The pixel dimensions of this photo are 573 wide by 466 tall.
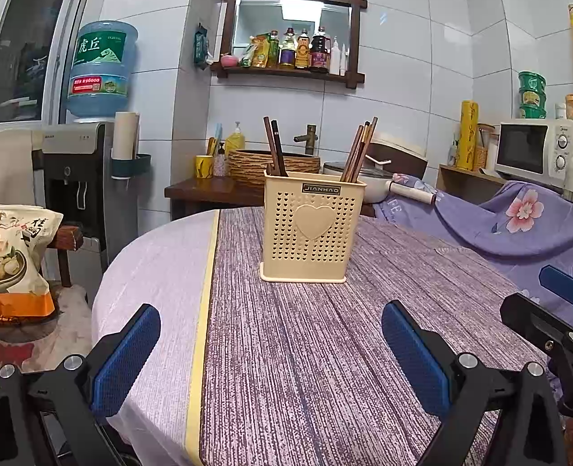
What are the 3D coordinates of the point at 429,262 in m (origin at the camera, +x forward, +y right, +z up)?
(0.521, 0.300, -0.063)

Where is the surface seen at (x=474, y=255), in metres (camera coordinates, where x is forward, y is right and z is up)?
(0.580, 0.475, -0.059)

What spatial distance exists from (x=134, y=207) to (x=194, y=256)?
789 mm

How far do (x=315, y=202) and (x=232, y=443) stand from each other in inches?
11.84

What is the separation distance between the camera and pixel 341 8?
1107 millimetres

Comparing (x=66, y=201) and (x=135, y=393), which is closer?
(x=135, y=393)

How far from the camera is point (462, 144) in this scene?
1152 mm

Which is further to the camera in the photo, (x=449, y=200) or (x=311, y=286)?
(x=449, y=200)

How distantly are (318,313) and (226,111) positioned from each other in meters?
1.270

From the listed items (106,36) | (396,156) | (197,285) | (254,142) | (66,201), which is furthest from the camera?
(254,142)

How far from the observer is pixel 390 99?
1258mm

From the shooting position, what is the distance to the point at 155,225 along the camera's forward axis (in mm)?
1104

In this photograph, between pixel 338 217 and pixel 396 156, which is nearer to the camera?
pixel 338 217

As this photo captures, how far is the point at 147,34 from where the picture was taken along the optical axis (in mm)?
832

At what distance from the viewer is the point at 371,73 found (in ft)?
3.997

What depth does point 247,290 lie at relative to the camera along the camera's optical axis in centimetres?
37.6

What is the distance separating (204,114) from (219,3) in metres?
0.673

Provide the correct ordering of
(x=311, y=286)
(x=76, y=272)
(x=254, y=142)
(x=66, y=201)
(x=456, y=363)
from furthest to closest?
1. (x=254, y=142)
2. (x=76, y=272)
3. (x=66, y=201)
4. (x=311, y=286)
5. (x=456, y=363)

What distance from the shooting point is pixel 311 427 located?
0.588 ft

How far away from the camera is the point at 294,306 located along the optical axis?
35.1cm

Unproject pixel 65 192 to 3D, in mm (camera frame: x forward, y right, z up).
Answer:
(790, -831, 147)

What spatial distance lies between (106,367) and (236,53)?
1.540 metres

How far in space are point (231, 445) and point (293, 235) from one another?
28.2 centimetres
